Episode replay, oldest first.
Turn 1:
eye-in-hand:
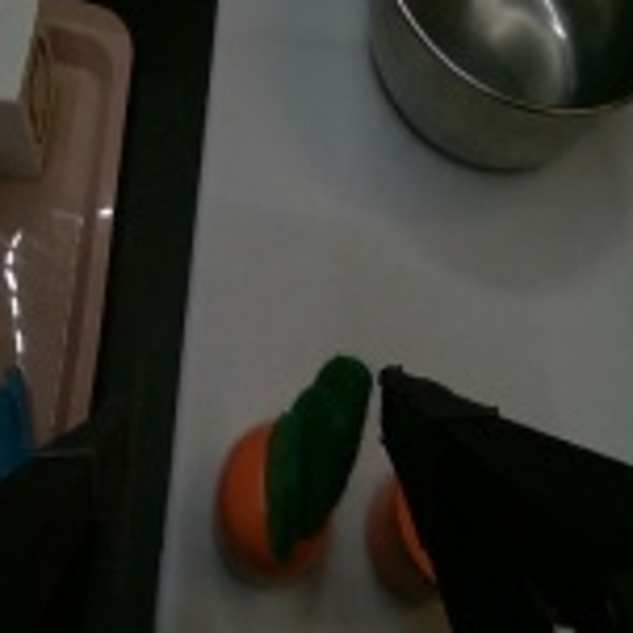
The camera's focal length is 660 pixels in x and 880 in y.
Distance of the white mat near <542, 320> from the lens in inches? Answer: It's roughly 10.4 inches from the lens.
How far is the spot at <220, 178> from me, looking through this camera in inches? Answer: I'd say 10.2 inches.
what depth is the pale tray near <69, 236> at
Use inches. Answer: Its depth is about 9.4 inches.
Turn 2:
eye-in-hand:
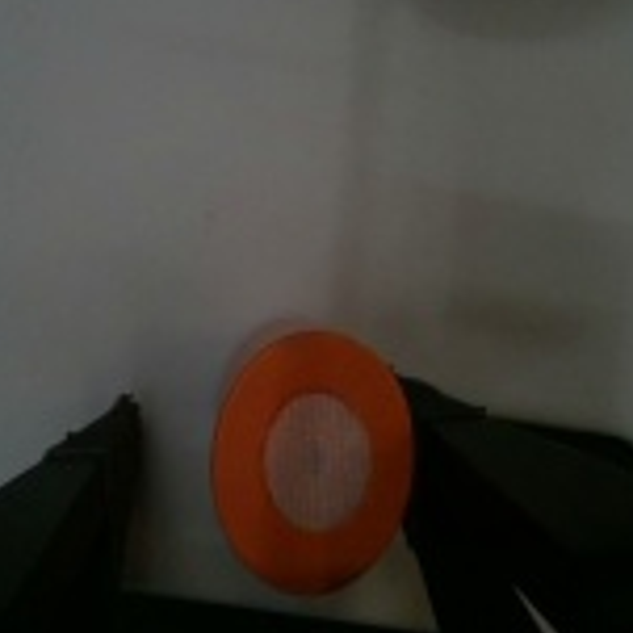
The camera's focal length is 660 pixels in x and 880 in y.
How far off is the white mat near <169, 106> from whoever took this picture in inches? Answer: 6.3 inches, roughly.
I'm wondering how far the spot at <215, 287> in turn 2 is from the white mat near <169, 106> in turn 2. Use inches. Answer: About 1.4 inches.
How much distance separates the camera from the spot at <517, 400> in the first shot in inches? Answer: That's 10.0 inches.
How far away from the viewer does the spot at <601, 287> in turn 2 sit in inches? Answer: Approximately 7.0 inches.
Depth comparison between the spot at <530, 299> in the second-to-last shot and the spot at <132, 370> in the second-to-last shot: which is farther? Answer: The spot at <530, 299> in the second-to-last shot sits farther back.
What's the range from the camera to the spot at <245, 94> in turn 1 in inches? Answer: About 10.7 inches.
